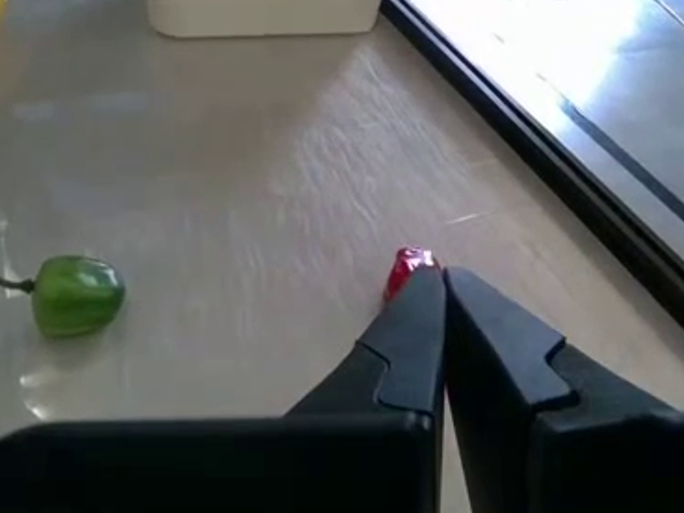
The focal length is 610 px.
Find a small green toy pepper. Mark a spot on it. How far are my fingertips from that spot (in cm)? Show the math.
Where the fingertips would meet: at (452, 291), depth ≈ 10.9 cm
Small green toy pepper: at (78, 290), depth ≈ 24.4 cm
Ahead = object depth − fingertip depth = 24.4 − 10.9 = 13.5 cm
Right of the fingertips ≈ -13.9 cm
Down from the fingertips ≈ 2.3 cm
Distance = √(ahead² + right² + down²) = √(13.5² + (-13.9)² + 2.3²) = 19.5 cm
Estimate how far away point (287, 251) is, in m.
0.312
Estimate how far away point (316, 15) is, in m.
0.478
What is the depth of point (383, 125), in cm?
41.4
